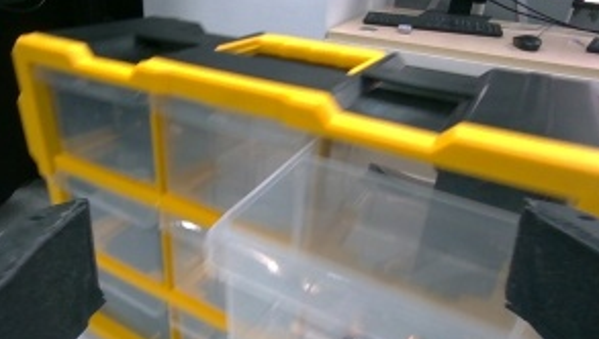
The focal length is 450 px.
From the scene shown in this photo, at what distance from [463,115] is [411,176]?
40mm

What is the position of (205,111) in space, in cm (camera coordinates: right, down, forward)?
(-5.8, -3.5, 26.9)

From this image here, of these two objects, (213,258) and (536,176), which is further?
(536,176)

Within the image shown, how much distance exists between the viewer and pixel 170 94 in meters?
0.278

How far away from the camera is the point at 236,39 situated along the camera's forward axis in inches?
14.34

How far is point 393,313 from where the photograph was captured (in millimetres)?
141

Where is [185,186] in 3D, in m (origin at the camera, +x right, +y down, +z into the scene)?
(-0.082, 0.013, 0.313)

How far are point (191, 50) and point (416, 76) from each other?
0.513 feet

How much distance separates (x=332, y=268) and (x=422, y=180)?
0.098m

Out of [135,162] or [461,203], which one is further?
[135,162]

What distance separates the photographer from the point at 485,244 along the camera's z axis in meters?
0.199

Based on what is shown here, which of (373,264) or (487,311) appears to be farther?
(373,264)

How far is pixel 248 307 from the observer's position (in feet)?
0.607

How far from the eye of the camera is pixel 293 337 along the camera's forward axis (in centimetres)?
18.2

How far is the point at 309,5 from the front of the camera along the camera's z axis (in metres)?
1.460

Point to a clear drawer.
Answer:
(381, 250)

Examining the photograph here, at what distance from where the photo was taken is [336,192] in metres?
0.223

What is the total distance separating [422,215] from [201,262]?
0.190 meters
